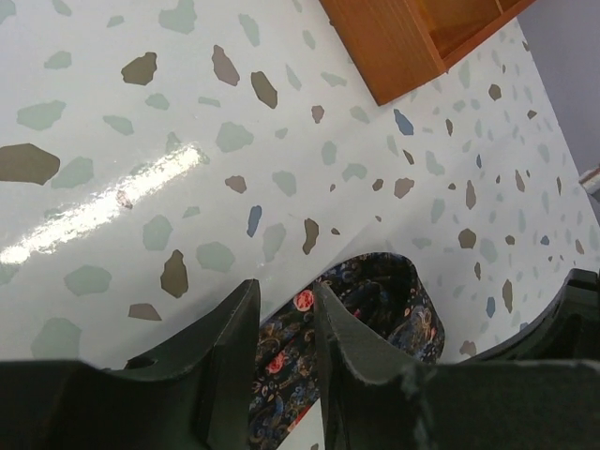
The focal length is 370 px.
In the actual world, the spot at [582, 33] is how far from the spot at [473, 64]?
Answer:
0.141 meters
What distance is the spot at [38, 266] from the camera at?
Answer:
0.136 meters
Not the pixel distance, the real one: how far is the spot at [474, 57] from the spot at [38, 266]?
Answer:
0.330 meters
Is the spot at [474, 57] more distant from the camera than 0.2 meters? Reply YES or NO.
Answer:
YES
